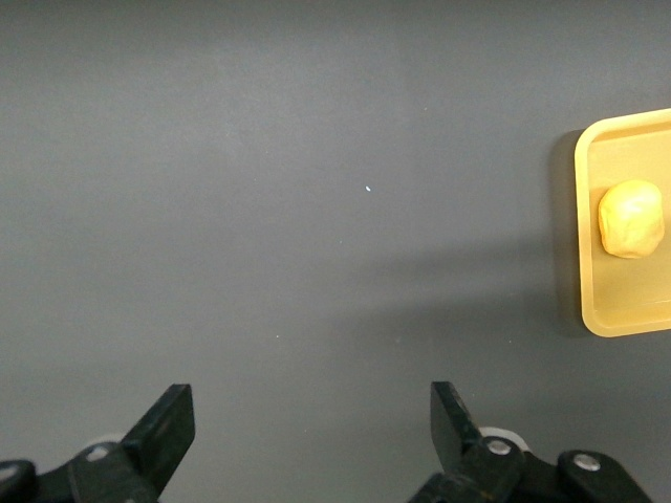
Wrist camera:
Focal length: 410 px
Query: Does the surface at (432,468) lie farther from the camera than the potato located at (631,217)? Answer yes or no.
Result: yes
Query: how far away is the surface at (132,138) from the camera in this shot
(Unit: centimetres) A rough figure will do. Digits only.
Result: 49
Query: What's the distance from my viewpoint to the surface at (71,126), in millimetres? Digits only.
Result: 489
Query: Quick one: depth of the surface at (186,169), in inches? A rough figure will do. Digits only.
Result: 20
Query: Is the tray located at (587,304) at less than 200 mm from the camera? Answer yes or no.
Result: no
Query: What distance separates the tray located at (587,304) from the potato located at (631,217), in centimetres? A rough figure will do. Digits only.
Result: 11
